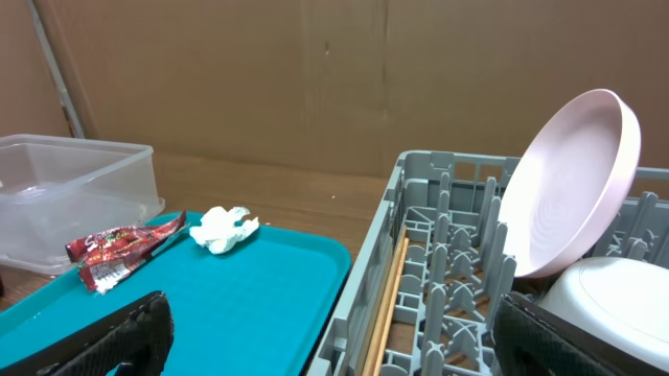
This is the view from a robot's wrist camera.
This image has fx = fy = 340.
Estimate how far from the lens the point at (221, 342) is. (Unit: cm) 30.8 cm
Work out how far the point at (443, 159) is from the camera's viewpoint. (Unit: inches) 18.1 in
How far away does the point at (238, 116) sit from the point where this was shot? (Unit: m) 0.698 m
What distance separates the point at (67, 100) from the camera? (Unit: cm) 89.7 cm
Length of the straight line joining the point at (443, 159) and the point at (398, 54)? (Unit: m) 0.197 m
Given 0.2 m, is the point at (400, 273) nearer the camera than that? No
